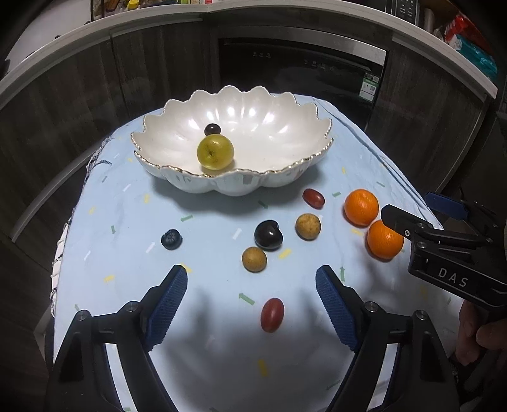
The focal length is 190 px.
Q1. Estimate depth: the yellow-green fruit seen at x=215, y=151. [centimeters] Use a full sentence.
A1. In camera coordinates, the yellow-green fruit seen at x=215, y=151 has a depth of 21.9 centimeters.

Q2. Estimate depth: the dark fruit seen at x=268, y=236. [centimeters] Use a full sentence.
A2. In camera coordinates, the dark fruit seen at x=268, y=236 has a depth of 18.1 centimeters.

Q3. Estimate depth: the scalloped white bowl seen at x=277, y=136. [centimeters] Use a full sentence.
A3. In camera coordinates, the scalloped white bowl seen at x=277, y=136 has a depth of 31.1 centimeters.

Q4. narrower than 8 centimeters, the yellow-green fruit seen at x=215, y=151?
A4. yes

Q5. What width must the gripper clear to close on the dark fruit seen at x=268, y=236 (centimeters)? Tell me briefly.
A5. The dark fruit seen at x=268, y=236 measures 2.6 centimeters across.

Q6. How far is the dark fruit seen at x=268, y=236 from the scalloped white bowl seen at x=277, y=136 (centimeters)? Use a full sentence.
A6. The distance separating the dark fruit seen at x=268, y=236 and the scalloped white bowl seen at x=277, y=136 is roughly 20.4 centimeters.

